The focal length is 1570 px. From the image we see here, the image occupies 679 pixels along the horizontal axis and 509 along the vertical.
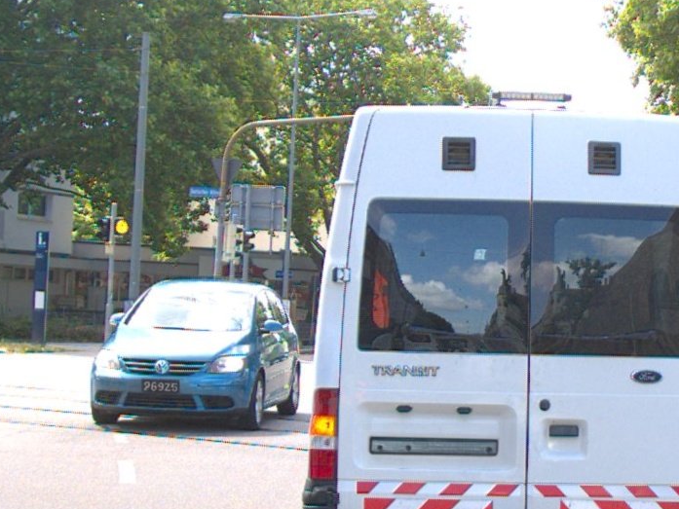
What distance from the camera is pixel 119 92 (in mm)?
51982

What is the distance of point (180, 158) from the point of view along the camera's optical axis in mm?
52937

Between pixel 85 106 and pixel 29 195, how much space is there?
22.8 metres

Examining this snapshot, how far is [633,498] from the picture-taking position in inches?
261

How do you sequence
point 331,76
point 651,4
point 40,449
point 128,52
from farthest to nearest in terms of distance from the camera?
point 331,76 → point 128,52 → point 651,4 → point 40,449

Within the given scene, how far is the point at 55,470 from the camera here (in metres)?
13.1

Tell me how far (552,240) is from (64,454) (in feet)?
21.6

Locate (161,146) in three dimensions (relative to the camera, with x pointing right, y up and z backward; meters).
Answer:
(-5.72, 3.33, -52.70)

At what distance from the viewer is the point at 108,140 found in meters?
52.3

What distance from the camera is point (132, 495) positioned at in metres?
11.7

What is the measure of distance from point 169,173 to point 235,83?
6950 millimetres

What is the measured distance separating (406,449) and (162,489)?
18.7 feet

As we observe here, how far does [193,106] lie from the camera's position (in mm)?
53407

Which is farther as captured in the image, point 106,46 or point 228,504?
point 106,46

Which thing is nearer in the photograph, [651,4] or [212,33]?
[651,4]

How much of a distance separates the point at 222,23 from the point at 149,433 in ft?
137

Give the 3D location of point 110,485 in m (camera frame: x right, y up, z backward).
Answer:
(-1.72, -1.68, -12.32)

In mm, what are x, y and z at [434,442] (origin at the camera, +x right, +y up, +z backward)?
(409, -772, -6766)

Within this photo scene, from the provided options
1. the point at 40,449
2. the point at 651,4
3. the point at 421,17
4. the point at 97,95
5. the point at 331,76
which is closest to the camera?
the point at 40,449

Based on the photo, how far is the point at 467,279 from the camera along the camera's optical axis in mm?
9198

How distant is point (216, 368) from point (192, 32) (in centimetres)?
4118

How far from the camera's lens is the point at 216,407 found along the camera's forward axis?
1681 cm

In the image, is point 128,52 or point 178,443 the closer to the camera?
point 178,443
